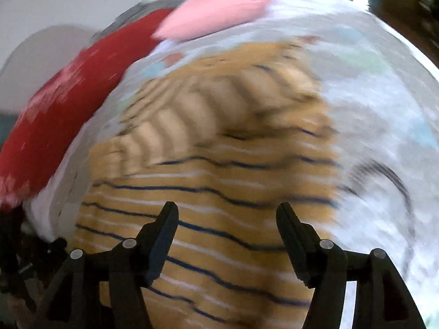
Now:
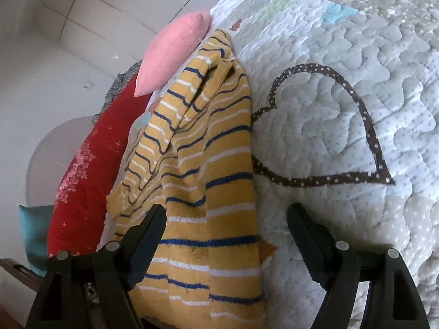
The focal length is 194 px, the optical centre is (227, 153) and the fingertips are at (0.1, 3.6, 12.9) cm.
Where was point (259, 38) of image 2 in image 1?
[350, 88]
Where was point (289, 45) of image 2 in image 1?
[383, 133]
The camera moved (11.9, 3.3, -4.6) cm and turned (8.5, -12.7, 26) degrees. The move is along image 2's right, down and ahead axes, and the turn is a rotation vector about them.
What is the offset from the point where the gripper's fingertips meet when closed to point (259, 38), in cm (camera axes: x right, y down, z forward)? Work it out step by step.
Match in image 1: (350, 88)
Lens distortion: too large to triangulate
Estimated depth: about 24.9 cm
Right of the camera: about 4.9 cm
Down from the camera: about -17.1 cm
From the fingertips = (right, down, depth) - fingertips = (4.9, -17.1, 24.9) - (0.1, 3.6, 12.9) = (4.8, -20.7, 12.0) cm
If I closed now, would that point be between the fingertips? no
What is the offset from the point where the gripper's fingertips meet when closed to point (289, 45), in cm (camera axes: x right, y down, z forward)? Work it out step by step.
Match in image 1: (383, 133)
Lens distortion: too large to triangulate
Estimated depth: about 18.0 cm
Right of the camera: about 6.8 cm
Down from the camera: about -11.8 cm
From the fingertips = (right, down, depth) - fingertips = (6.8, -11.8, 18.0) - (0.1, 3.6, 12.9) = (6.7, -15.4, 5.1) cm
If I closed now, would that point be between the fingertips? no
